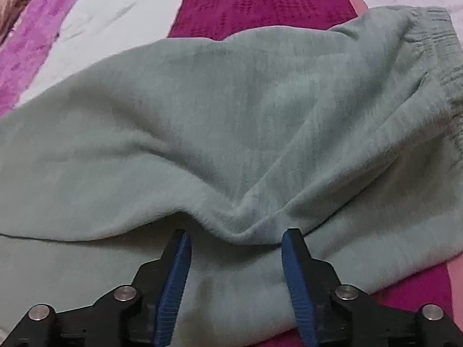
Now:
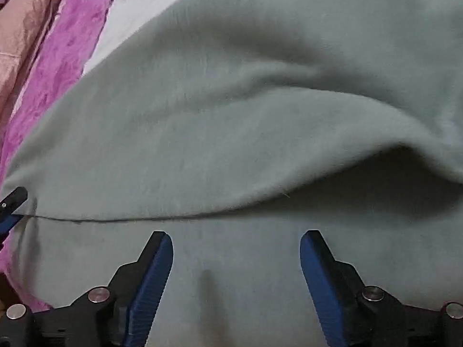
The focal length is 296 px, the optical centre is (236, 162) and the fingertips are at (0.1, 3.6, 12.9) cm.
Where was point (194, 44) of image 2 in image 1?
[94, 105]
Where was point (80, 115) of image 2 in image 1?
[6, 143]
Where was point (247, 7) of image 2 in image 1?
[129, 87]
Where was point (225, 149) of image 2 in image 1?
[98, 194]
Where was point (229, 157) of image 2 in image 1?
[100, 201]
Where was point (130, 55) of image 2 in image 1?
[51, 102]
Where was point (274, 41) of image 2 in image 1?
[142, 118]
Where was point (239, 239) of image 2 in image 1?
[97, 263]
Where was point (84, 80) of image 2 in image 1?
[16, 112]
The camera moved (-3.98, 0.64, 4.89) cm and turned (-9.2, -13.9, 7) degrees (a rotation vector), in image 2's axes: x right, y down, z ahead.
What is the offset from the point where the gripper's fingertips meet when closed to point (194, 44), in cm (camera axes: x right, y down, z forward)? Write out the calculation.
Match in image 1: (94, 105)
Lens distortion: too large to triangulate
Depth ≈ 18.9 cm
Right of the camera ≈ -2.9 cm
Down from the camera ≈ -8.1 cm
From the fingertips = (right, down, depth) − fingertips = (-2.9, -8.1, 18.9) − (0.1, 3.6, 12.9) = (-3.0, -11.7, 6.0) cm
Between the fingers? no
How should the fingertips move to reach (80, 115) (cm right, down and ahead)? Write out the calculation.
Match in image 1: (6, 143)
Lens distortion: too large to triangulate
Depth ≈ 26.8 cm
Right of the camera ≈ -15.9 cm
Down from the camera ≈ -4.8 cm
From the fingertips = (right, down, depth) − fingertips = (-15.9, -4.8, 26.8) − (0.1, 3.6, 12.9) = (-16.0, -8.4, 13.9) cm
Between the fingers? no
